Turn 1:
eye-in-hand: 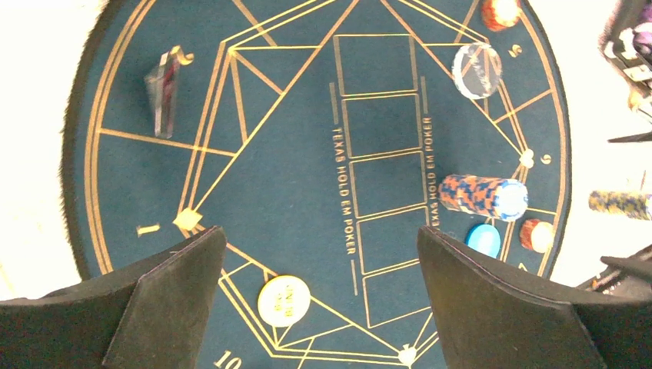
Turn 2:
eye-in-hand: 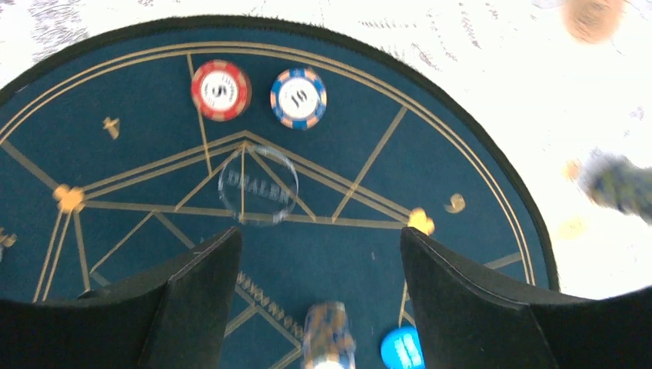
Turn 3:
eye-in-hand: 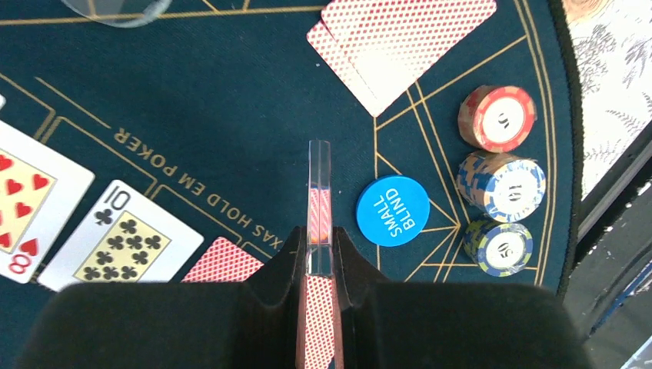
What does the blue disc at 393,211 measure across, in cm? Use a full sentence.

Edge to edge, the blue disc at 393,211 spans 5 centimetres.

